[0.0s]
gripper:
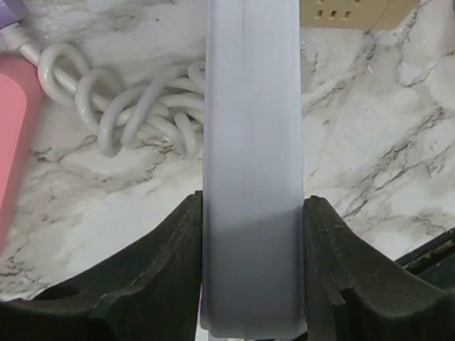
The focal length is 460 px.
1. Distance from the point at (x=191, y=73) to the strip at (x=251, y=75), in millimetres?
150 mm
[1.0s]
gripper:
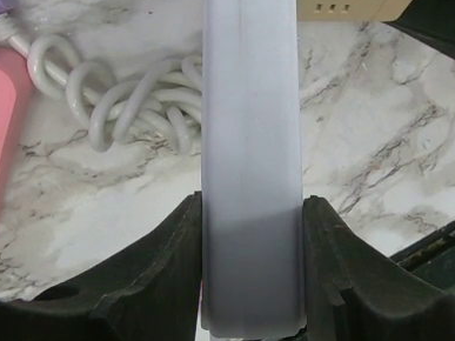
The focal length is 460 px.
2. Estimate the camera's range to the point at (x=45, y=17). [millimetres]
268 mm
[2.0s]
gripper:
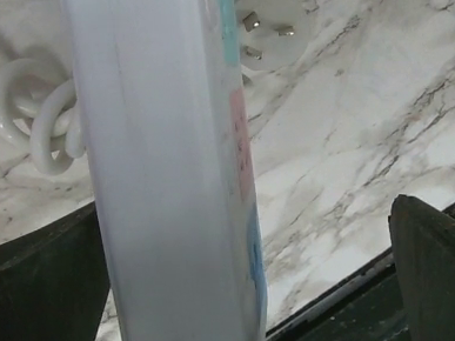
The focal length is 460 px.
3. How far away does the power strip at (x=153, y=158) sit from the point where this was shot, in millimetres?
97 mm
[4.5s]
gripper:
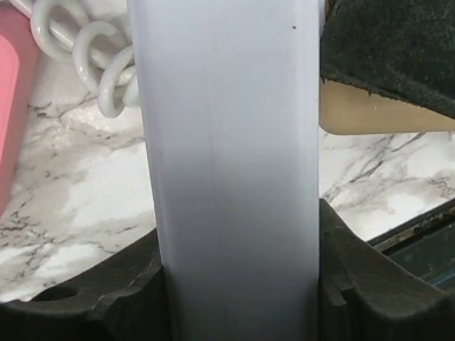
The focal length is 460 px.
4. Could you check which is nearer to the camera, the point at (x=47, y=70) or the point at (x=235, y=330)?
the point at (x=235, y=330)
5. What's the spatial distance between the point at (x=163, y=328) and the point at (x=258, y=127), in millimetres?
44 mm
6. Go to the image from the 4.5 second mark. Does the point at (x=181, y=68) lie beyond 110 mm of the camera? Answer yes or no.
no
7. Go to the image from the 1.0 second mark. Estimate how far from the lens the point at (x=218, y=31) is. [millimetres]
142 mm
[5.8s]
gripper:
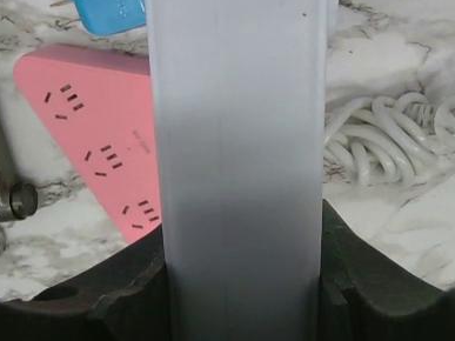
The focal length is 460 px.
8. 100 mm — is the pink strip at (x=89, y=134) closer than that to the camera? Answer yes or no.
no
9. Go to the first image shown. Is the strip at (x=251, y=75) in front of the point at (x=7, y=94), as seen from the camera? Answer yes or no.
yes
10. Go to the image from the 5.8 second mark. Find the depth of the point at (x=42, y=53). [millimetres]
281 mm
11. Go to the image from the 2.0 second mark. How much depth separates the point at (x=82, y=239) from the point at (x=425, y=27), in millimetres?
132 mm
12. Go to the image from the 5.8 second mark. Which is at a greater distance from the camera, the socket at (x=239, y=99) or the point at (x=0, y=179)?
the point at (x=0, y=179)
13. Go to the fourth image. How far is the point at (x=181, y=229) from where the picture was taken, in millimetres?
90 mm
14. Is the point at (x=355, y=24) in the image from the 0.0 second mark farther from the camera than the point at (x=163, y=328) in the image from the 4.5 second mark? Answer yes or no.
yes
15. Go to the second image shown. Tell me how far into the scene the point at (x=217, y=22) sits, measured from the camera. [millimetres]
142 mm
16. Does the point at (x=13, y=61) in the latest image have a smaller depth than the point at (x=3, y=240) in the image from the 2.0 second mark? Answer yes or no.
no
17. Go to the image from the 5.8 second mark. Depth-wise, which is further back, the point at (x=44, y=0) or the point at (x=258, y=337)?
the point at (x=44, y=0)
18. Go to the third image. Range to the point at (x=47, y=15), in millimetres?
210 mm
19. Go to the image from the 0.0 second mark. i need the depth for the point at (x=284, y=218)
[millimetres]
135 mm
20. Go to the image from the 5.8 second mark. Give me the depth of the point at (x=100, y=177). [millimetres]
301 mm
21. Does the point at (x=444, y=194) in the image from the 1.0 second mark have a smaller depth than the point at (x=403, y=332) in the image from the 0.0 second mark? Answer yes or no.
no
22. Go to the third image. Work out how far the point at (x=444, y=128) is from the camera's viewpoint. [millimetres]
298 mm
